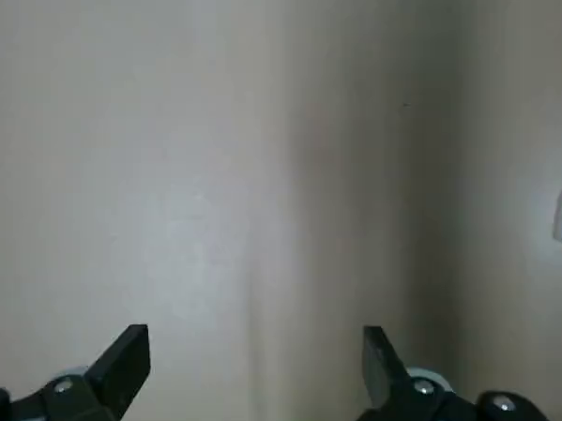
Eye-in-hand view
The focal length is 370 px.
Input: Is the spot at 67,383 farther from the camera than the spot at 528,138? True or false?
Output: False.
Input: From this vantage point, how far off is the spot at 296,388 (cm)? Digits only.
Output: 62.5
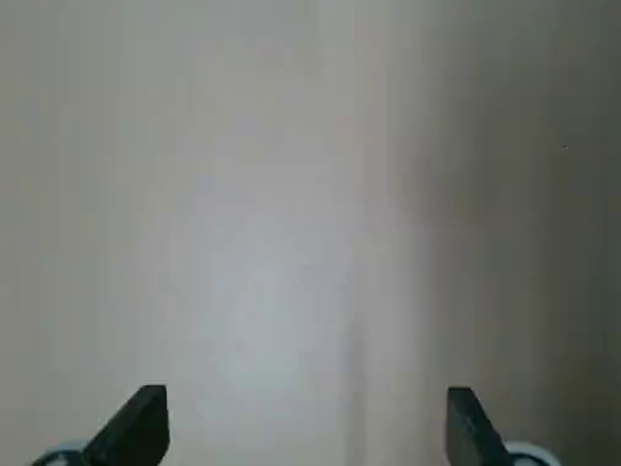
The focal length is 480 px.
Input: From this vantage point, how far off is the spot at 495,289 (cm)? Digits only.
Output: 62.2
